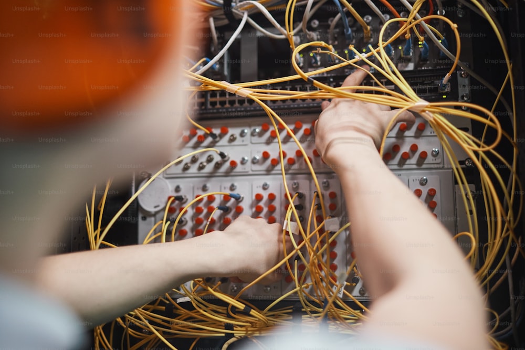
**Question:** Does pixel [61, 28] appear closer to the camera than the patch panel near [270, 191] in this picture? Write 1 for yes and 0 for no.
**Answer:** 1

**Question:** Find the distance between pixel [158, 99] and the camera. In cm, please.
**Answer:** I'd estimate 54.6 cm.

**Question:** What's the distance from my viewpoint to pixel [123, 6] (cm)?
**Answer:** 45.9 cm.

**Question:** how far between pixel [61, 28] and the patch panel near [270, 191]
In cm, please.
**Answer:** That's roughly 33.2 cm.

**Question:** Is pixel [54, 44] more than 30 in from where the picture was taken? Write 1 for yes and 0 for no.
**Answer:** 0

